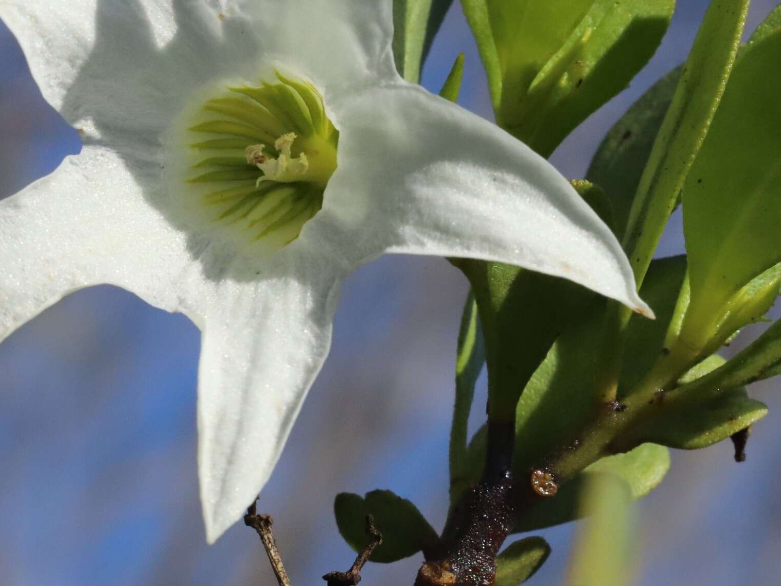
For a two-finger grasp, how wide is the green flower center at pixel (263,158)?
10 millimeters

Of the green flower center at pixel (263,158) and the small green leaf at pixel (690,107), which one is farther from the camera?
The green flower center

